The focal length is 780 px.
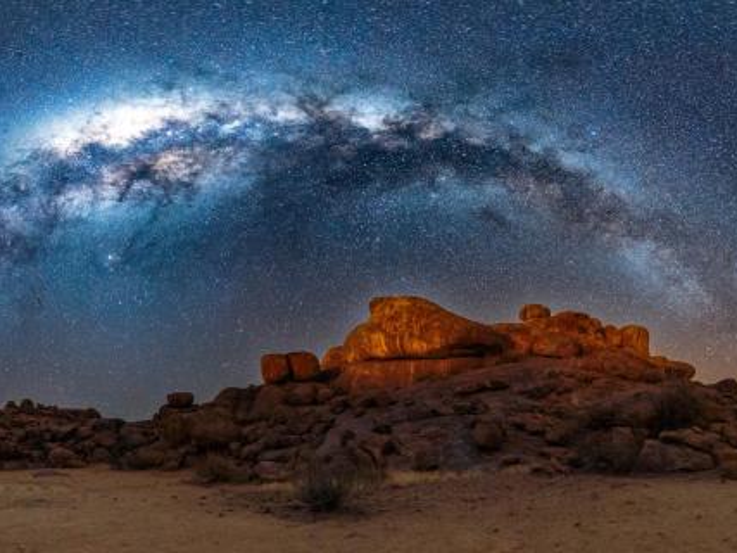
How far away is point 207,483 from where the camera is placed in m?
18.2

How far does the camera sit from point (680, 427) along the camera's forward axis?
18.3 m

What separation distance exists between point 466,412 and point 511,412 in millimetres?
1153

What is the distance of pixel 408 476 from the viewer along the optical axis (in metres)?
17.4

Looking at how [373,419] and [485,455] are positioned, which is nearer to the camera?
[485,455]

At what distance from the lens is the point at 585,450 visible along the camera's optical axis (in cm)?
1688

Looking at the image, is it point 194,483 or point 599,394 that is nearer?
point 194,483

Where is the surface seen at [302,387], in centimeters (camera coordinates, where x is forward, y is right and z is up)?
(2612, -222, -374)

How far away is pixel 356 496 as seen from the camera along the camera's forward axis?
14.2 meters

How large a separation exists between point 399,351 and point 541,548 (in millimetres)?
16609

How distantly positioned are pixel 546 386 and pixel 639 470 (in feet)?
21.7

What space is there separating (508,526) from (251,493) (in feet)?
20.5

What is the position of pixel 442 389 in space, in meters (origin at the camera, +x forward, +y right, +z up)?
(23.76, 2.20, -3.40)

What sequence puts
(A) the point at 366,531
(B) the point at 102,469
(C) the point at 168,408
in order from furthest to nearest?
(C) the point at 168,408 > (B) the point at 102,469 > (A) the point at 366,531

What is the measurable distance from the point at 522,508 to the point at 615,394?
8071 millimetres

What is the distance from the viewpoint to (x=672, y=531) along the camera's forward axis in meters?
11.1

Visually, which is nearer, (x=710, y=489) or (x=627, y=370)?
(x=710, y=489)

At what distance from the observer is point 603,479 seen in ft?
50.9

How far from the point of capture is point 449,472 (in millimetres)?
17406

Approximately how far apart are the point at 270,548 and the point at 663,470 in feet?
28.9

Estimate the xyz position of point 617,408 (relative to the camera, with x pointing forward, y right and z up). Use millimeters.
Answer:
(18642, 5717, -3062)

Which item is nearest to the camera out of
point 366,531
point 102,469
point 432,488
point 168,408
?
point 366,531

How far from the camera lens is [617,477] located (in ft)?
51.3
